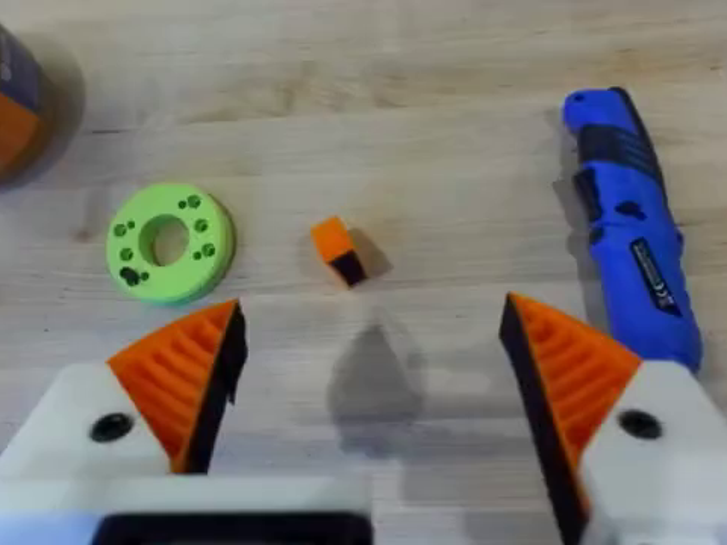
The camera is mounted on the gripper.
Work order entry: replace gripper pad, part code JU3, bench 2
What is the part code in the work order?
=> The part code is JU3.
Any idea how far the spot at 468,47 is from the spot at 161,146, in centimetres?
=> 24.7 cm
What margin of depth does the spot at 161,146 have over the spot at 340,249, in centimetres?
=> 11.8 cm
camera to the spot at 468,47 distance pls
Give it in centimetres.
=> 41.5 cm
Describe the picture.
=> An open gripper with orange ribbed fingers is over a light wooden surface holding a green ring with holes, a small orange and dark block, a blue handheld tool and a partly visible rounded object.
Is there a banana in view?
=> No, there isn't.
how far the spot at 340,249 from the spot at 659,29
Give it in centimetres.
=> 29.6 cm
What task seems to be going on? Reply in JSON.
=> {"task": "robot gripper positioned over a tabletop, possibly about to pick something up"}
